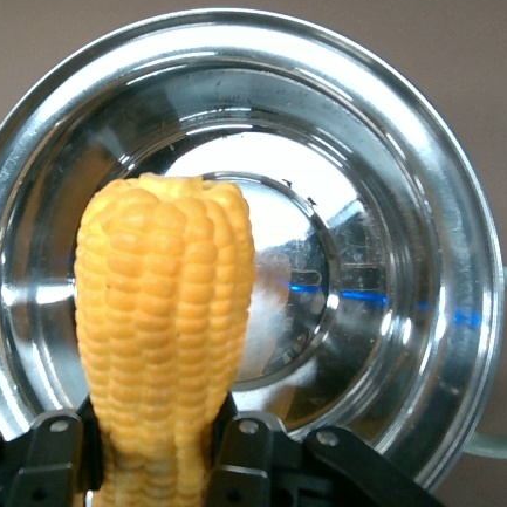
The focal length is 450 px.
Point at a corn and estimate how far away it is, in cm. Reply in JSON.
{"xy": [164, 266], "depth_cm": 9.9}
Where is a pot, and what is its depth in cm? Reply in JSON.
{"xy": [377, 310], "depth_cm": 25.5}
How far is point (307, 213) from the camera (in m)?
0.28
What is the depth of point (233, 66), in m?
0.21
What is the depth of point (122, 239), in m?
0.10
